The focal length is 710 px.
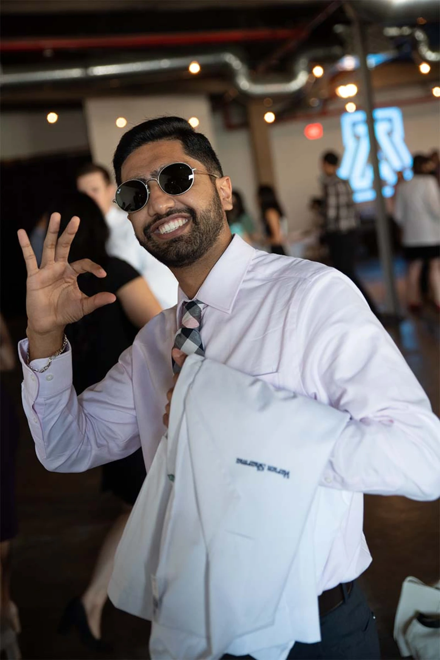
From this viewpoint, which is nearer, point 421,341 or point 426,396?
point 426,396

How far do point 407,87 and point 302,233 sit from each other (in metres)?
4.45

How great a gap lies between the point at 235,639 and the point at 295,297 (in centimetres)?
55

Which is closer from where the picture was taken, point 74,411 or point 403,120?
point 74,411

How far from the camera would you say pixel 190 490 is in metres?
1.10

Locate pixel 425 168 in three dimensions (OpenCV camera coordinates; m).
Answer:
(1.98, -1.55, 6.88)

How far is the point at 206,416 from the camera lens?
1074mm

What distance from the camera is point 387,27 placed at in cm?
648

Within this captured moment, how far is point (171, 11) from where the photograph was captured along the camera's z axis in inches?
382

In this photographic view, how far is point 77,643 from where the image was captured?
278cm

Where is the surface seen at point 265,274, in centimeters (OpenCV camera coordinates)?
(8, -10, 132)

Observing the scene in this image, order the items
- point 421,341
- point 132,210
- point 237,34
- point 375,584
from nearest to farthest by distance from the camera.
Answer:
point 132,210 < point 375,584 < point 421,341 < point 237,34

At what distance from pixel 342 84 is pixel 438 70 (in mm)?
4254

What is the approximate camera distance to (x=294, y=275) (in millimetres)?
1259

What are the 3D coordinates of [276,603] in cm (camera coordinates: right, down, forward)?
(9, 41, 108)

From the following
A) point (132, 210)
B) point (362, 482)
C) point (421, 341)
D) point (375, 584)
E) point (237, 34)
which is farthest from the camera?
point (237, 34)

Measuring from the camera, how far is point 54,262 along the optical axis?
1.33 metres

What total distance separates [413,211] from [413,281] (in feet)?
2.85

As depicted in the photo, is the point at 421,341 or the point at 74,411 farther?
the point at 421,341

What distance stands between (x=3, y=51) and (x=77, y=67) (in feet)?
4.20

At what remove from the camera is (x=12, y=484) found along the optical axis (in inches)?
103

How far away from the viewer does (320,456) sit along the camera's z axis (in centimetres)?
105

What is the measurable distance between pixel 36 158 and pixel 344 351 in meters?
12.7
